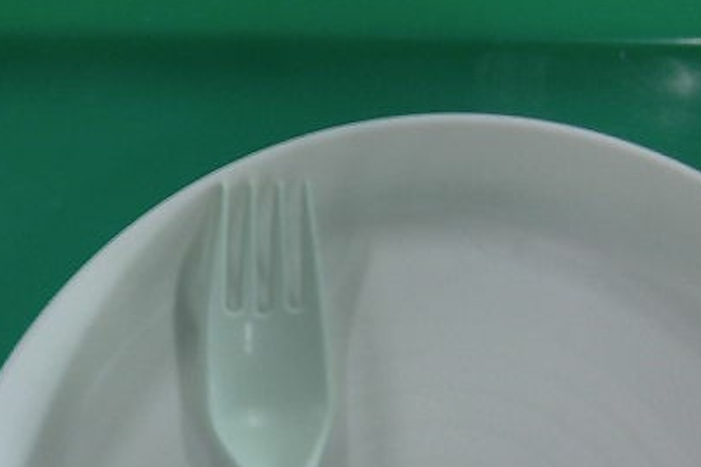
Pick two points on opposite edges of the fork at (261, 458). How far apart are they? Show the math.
Actual size ≈ 1.8 cm
Edges: (221, 458), (321, 458)
Apparent size = 321 − 221 = 100 px
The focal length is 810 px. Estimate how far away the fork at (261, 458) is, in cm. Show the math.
Depth = focal length × actual size / apparent size = 810 × 1.8 / 100 = 14.6 cm
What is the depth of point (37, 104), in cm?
16.4
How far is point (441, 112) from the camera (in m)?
0.162
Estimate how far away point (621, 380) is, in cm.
15.2
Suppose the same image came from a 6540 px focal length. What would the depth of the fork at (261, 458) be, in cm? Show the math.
Depth = focal length × actual size / apparent size = 6540 × 1.8 / 100 = 117.7 cm
